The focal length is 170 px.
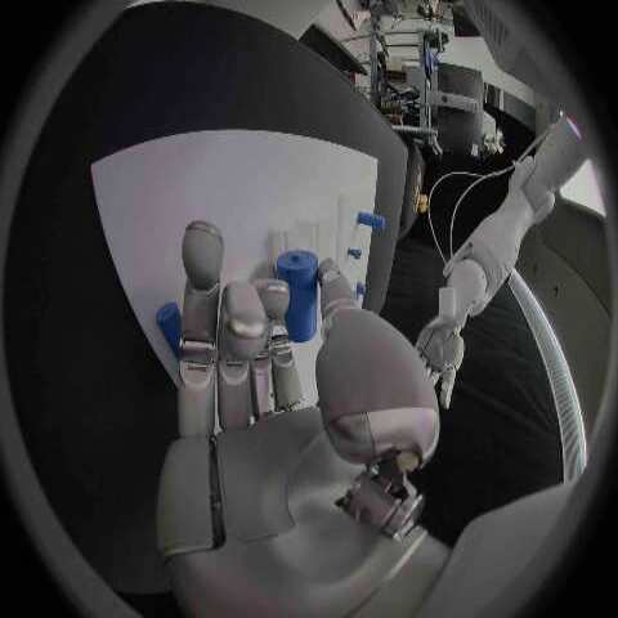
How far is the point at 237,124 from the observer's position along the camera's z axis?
0.092 metres

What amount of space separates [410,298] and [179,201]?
70.34 inches

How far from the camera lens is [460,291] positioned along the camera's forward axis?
0.811 ft

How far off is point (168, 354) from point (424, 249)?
310.5cm

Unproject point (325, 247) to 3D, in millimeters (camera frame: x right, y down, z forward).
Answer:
(28, -64, 220)

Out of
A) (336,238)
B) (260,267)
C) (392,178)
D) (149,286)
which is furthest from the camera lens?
(392,178)

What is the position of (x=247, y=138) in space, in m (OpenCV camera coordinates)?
(-0.041, -0.101, 0.101)

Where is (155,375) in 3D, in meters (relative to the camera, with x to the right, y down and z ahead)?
(-0.110, 0.040, 0.097)

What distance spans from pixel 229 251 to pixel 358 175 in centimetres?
23.4

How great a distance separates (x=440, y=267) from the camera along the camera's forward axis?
6.262 feet

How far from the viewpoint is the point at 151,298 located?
0.272 feet

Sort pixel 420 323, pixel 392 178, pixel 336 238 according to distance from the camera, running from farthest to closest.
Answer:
pixel 420 323, pixel 392 178, pixel 336 238

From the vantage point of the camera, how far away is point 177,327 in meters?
0.096

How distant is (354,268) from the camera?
0.328m

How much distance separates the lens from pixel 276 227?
0.149 meters

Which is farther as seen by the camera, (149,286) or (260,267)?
(260,267)

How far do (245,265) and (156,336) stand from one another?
81mm

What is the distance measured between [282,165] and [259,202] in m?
0.037

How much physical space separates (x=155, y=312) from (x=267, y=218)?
10.4 centimetres

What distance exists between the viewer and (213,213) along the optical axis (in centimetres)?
10.2

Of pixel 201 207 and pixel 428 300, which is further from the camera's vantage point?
pixel 428 300

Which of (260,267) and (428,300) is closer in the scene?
(260,267)

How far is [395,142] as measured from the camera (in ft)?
1.196
